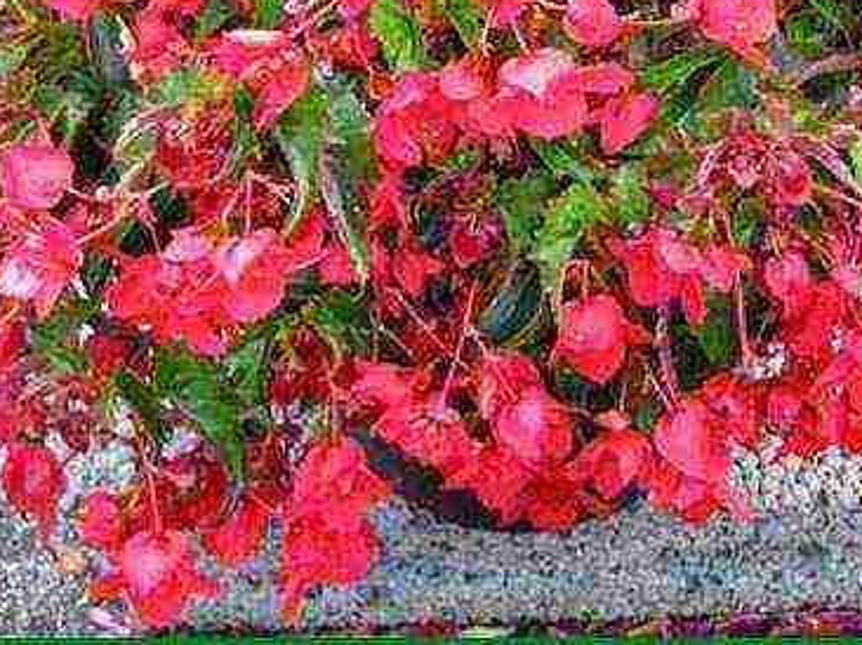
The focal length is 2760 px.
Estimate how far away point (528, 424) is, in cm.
129.7
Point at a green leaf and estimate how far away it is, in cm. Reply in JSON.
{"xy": [347, 170], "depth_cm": 124.9}
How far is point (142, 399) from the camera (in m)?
1.364
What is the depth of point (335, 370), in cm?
135.7
